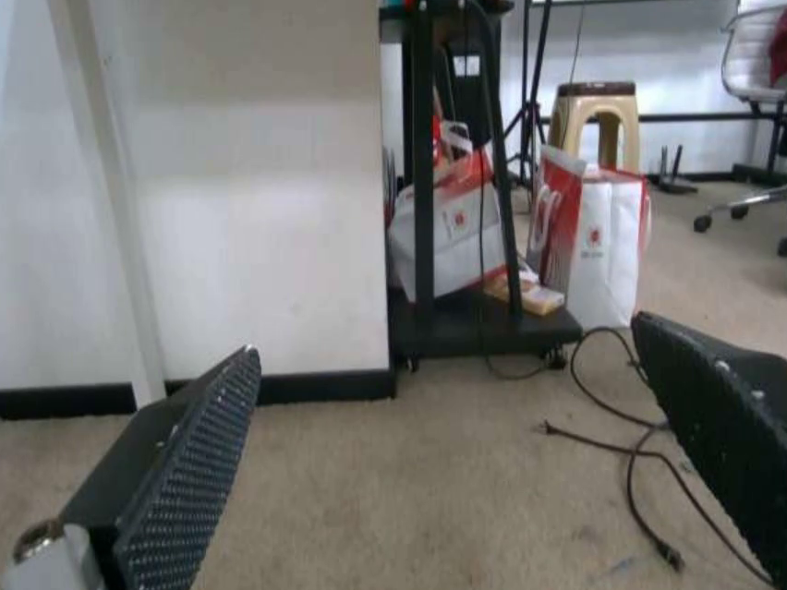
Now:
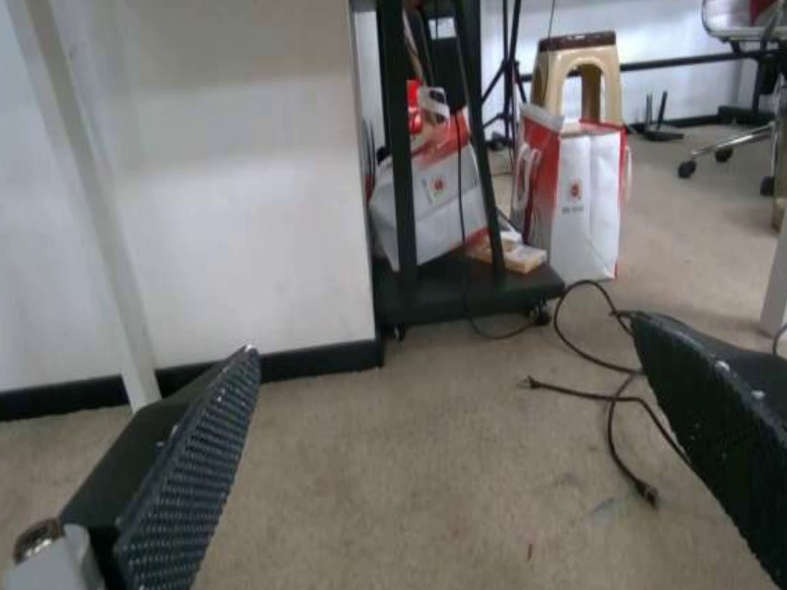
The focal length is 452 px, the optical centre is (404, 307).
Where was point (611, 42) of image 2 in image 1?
[630, 92]
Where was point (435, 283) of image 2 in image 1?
[450, 318]
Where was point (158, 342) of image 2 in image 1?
[169, 352]
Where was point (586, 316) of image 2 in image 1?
[603, 363]
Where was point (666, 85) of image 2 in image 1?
[681, 139]
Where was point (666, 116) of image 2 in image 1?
[680, 170]
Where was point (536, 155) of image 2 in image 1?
[556, 198]
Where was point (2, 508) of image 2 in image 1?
[1, 510]
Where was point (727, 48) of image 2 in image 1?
[745, 107]
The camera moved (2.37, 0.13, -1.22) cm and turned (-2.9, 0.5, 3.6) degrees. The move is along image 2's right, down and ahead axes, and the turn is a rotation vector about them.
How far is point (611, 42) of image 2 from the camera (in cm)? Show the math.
Same point in image 1: (630, 92)
Lens distortion: small, but non-square pixels can throw off triangulation
Depth ≈ 177.4 cm
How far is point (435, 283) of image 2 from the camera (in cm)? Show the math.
Same point in image 1: (450, 318)
Lens distortion: small
Corrected for the turn = (450, 318) rotated by (2.9, -0.5, -3.6) degrees = (446, 292)
Disparity in x = 446 - 435 = 11 px
Pixels from centre = 446 - 404 = 42 px
Depth = (focal length × move right - pixels from centre × move ahead) / disparity = (452 × 2.37 - 42 × (-1.22)) / 11 = (1071.24 - (-51.24)) / 11 = 1122.48 / 11 = 102.0 cm
